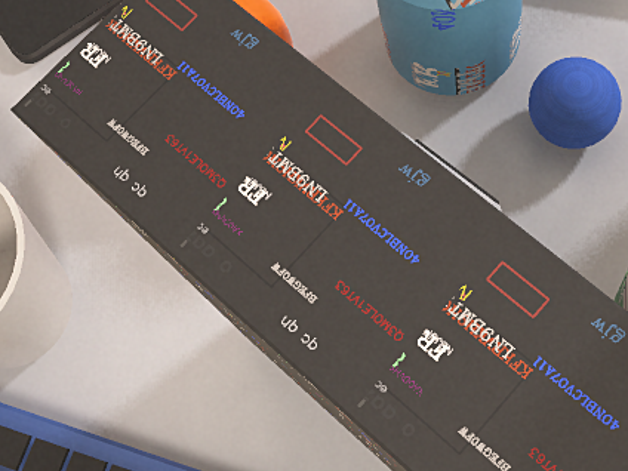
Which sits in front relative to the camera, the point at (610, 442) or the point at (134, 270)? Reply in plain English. That's the point at (610, 442).
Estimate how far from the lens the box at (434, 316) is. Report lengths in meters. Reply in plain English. It's 0.221 m away.
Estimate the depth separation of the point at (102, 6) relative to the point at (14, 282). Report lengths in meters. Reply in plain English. Just about 0.125 m.
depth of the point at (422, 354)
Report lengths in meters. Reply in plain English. Maybe 0.219 m.
